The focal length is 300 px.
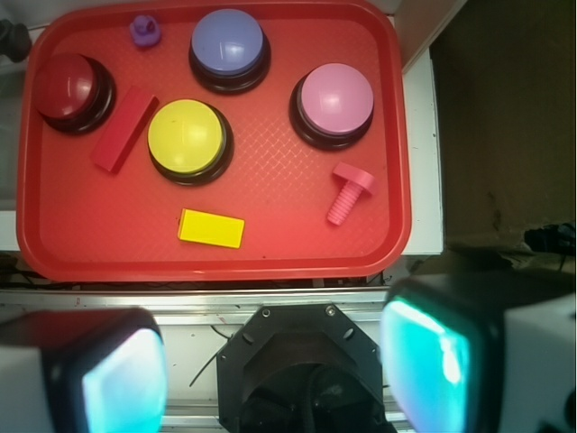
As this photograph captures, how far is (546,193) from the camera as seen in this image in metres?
0.25

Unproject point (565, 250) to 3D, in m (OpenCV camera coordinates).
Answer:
(0.341, 0.034, 0.312)

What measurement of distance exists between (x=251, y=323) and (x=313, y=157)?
17.6 cm

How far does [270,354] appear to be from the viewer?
0.23 meters

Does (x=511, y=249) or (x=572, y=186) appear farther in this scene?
(x=511, y=249)

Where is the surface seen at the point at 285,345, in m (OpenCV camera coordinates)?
(0.009, 0.100, 0.237)

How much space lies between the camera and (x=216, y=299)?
0.28m

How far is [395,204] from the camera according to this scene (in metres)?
0.30

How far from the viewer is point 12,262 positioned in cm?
30.1

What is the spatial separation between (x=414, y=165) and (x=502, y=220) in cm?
11.3

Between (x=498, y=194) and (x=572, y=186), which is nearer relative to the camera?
(x=572, y=186)

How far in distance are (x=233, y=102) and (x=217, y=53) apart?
4.9 cm

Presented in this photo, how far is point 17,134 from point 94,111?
0.331ft

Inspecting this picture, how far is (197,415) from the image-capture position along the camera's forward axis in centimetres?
28.8

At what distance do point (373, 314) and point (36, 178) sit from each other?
0.37 meters

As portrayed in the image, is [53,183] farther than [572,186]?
Yes

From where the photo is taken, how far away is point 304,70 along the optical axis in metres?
0.32

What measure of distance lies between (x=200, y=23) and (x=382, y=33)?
19.3 cm

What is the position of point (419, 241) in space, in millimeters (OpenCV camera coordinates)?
(156, 22, 314)

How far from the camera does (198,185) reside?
0.987 ft

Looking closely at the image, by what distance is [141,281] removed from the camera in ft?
0.97
